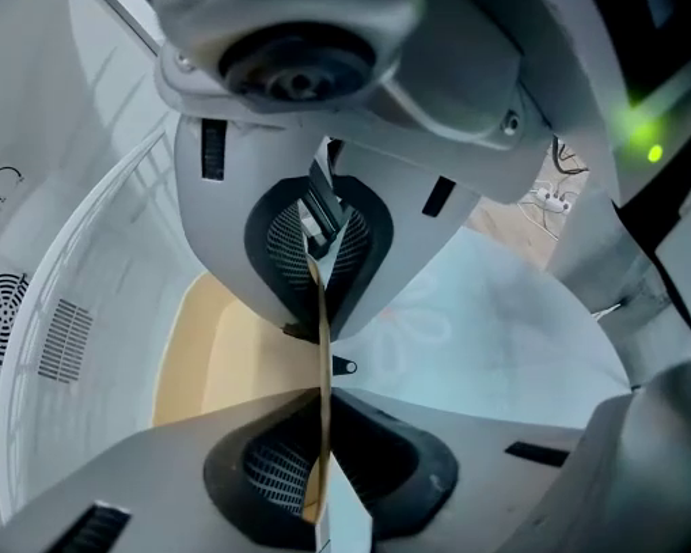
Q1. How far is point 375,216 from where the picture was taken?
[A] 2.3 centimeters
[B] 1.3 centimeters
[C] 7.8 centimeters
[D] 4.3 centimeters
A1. C

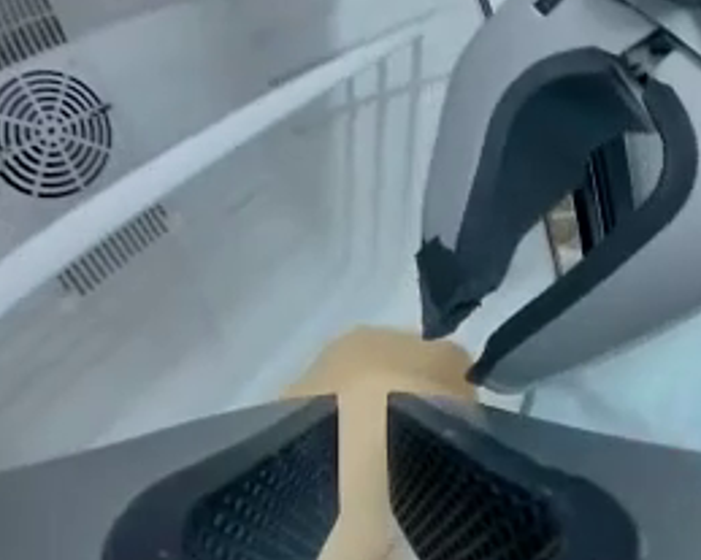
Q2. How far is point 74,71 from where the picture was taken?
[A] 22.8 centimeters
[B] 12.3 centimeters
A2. A

